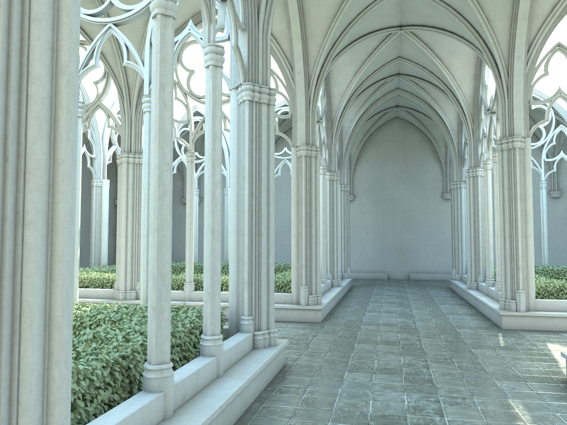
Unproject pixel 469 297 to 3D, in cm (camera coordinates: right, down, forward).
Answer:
(552, 252, 1458)

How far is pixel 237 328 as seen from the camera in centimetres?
697

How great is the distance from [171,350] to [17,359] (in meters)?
2.90

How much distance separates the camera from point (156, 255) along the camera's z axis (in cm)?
416

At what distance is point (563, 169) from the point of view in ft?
72.5

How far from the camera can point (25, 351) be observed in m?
2.42

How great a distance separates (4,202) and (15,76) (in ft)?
2.09

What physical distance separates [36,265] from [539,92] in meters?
20.0

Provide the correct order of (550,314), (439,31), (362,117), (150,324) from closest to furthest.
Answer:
(150,324)
(550,314)
(439,31)
(362,117)

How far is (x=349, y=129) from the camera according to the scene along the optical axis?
19.2 metres

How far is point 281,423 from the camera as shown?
497 centimetres

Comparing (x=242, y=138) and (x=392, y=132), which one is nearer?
(x=242, y=138)

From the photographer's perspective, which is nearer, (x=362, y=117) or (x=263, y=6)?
(x=263, y=6)

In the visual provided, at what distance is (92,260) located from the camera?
17.6 meters

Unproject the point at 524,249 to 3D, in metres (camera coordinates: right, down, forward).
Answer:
(5.11, 0.79, 10.40)

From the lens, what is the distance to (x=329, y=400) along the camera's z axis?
5653 mm

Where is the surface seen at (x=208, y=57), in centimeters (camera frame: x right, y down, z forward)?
(-84, -174, 553)

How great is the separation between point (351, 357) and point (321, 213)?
23.4 feet

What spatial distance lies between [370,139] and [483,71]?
10.0 meters

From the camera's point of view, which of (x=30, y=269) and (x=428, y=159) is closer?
(x=30, y=269)

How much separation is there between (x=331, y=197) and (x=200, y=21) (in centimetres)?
667

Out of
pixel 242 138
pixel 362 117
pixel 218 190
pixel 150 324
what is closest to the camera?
pixel 150 324

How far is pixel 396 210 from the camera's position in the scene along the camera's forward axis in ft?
77.2
